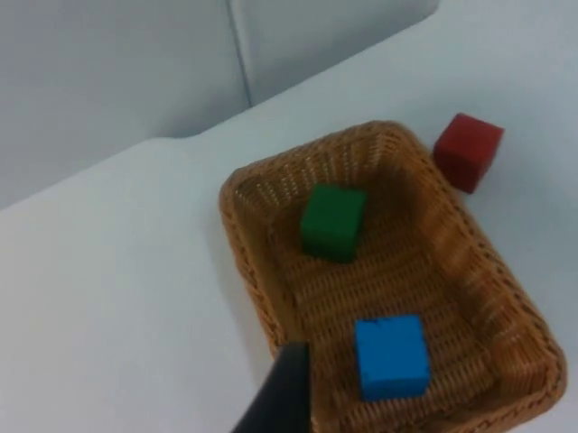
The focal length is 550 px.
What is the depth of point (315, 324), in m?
0.490
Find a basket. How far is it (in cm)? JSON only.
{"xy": [248, 193], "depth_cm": 52.5}
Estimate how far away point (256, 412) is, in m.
0.084
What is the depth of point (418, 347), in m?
0.419
